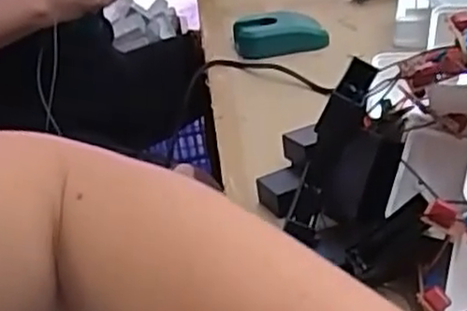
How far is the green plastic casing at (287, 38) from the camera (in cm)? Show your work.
Edge pixels: (234, 46), (327, 30)
Actual size ≈ 9.5 cm
Size in pixels = √((327 − 234)² + (46 − 30)²) = 94 px
Focal length ≈ 710 px
Depth = focal length × actual size ÷ size in pixels = 710 × 9.5 ÷ 94 = 71.8 cm
